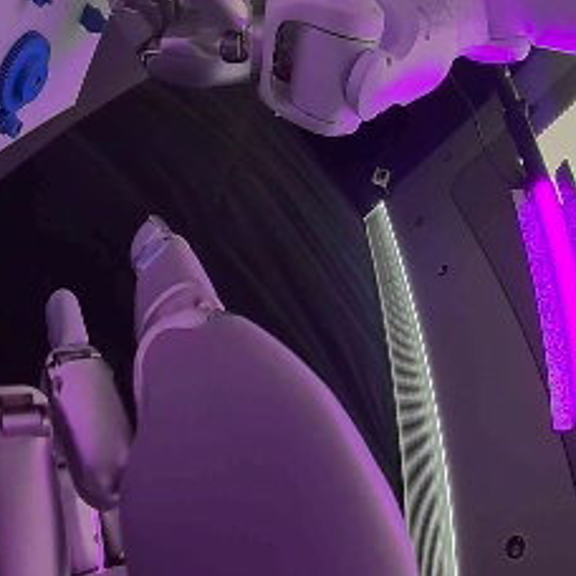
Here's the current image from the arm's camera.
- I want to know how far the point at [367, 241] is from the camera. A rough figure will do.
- That's 10 feet.
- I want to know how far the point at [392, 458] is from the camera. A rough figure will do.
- That's 5 feet.
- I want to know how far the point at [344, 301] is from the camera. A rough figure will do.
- That's 6 feet.
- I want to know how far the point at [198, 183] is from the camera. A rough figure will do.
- That's 4 feet.
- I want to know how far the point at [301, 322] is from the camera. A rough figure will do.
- That's 4 feet.
